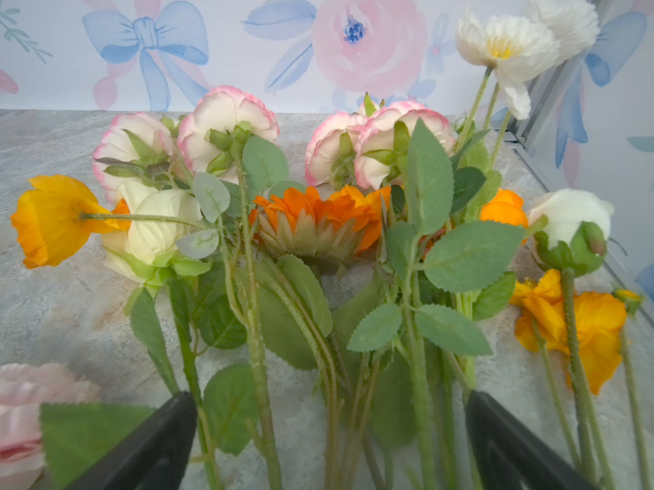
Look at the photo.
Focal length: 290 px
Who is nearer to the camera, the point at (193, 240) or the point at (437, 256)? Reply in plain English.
the point at (437, 256)
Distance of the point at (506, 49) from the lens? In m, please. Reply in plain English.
Close to 0.182 m.
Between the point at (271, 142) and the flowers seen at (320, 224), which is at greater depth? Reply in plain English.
The point at (271, 142) lies farther out.
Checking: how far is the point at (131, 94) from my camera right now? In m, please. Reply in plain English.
I'd estimate 0.396 m.
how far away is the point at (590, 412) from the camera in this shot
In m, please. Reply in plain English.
Depth: 0.148 m.
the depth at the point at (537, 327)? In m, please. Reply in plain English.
0.185 m from the camera.
